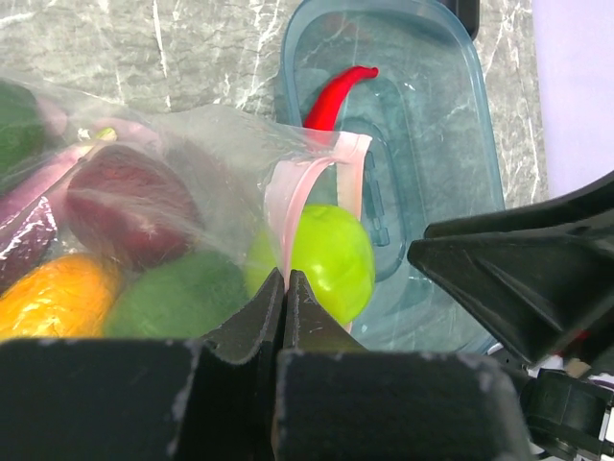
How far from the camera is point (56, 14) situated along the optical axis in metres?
0.268

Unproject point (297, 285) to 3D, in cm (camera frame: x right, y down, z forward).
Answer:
(-0.2, 1.7, 12.2)

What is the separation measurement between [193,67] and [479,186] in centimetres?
40.1

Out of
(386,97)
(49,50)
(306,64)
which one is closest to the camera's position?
(49,50)

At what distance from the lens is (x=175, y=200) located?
258 millimetres

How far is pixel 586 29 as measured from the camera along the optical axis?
0.585 m

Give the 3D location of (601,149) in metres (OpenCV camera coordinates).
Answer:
(0.473, -0.134, 0.594)

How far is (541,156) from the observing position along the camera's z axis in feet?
2.019

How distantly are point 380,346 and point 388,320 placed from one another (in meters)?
0.030

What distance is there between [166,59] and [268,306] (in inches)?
11.11

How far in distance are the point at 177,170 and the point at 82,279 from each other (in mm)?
97

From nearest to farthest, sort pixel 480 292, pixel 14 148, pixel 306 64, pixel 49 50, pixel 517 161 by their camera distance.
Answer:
1. pixel 480 292
2. pixel 14 148
3. pixel 49 50
4. pixel 306 64
5. pixel 517 161

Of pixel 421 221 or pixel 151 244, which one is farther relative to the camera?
pixel 421 221

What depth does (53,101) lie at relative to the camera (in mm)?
262

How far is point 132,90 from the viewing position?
293mm

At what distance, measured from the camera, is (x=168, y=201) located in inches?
10.11

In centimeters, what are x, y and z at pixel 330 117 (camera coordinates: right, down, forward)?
(2.3, -10.8, 35.1)

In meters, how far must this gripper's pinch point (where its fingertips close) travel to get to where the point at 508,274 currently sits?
0.103

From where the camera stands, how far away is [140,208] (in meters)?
0.248

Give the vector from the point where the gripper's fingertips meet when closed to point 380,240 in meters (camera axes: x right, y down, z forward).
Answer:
(0.090, -0.009, 0.274)

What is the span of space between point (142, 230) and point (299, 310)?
0.177 m

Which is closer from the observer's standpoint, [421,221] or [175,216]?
[175,216]

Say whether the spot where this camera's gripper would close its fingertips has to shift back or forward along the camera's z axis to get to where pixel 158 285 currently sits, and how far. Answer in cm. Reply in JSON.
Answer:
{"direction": "forward", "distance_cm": 8.0}

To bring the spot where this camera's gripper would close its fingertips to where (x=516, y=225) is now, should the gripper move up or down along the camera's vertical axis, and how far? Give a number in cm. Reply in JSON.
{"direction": "up", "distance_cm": 2.2}

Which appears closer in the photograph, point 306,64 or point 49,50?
point 49,50

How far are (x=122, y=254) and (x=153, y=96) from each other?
138 millimetres

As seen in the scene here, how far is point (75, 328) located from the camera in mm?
205
